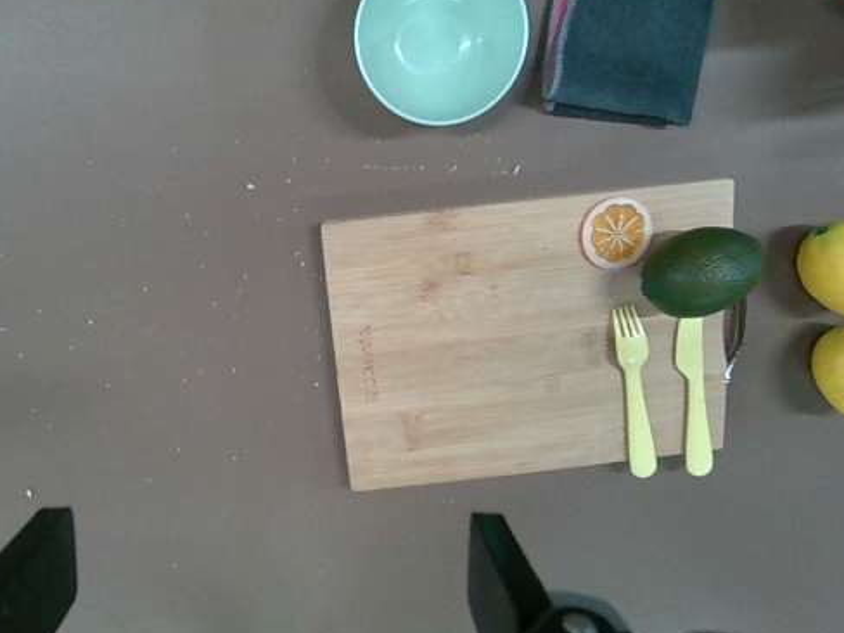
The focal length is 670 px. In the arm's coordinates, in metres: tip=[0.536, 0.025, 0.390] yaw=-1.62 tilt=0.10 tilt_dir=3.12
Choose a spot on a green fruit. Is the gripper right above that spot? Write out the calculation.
Green fruit: at (704, 268)
Going straight down, the gripper lands at: (302, 253)
Gap right in the picture ≈ 0.292 m
Gap up in the picture ≈ -0.004 m
Picture right, in the arm's axes = (cos(yaw), sin(yaw)) = (cos(-1.62), sin(-1.62)) = (-0.049, -0.999)
Picture up, in the arm's axes = (-sin(yaw), cos(yaw)) = (0.999, -0.049)
Move = gap right × picture right + gap up × picture up = 0.292 × (-0.049, -0.999) + (-0.004) × (0.999, -0.049) = (-0.018, -0.292) m
New position = tip + move = (0.536, 0.025) + (-0.018, -0.292) = (0.518, -0.267) m
Length of the move = √((-0.018)² + (-0.292)²) = 0.293 m
Lined up (within 0.02 m)? 0.293 ≥ 0.02, so no
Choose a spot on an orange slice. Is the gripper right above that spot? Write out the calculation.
Orange slice: at (616, 230)
Going straight down, the gripper lands at: (302, 253)
Gap right in the picture ≈ 0.248 m
Gap up in the picture ≈ 0.017 m
Picture right, in the arm's axes = (cos(yaw), sin(yaw)) = (cos(-1.62), sin(-1.62)) = (-0.049, -0.999)
Picture up, in the arm's axes = (-sin(yaw), cos(yaw)) = (0.999, -0.049)
Move = gap right × picture right + gap up × picture up = 0.248 × (-0.049, -0.999) + 0.017 × (0.999, -0.049) = (0.005, -0.249) m
New position = tip + move = (0.536, 0.025) + (0.005, -0.249) = (0.541, -0.224) m
Length of the move = √(0.005² + (-0.249)²) = 0.249 m
Lined up (within 0.02 m)? 0.249 ≥ 0.02, so no
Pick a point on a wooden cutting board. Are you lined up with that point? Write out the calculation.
Wooden cutting board: at (469, 312)
Going straight down, the gripper lands at: (302, 253)
Gap right in the picture ≈ 0.134 m
Gap up in the picture ≈ -0.047 m
Picture right, in the arm's axes = (cos(yaw), sin(yaw)) = (cos(-1.62), sin(-1.62)) = (-0.049, -0.999)
Picture up, in the arm's axes = (-sin(yaw), cos(yaw)) = (0.999, -0.049)
Move = gap right × picture right + gap up × picture up = 0.134 × (-0.049, -0.999) + (-0.047) × (0.999, -0.049) = (-0.054, -0.132) m
New position = tip + move = (0.536, 0.025) + (-0.054, -0.132) = (0.482, -0.107) m
Length of the move = √((-0.054)² + (-0.132)²) = 0.143 m
Lined up (within 0.02 m)? 0.143 ≥ 0.02, so no
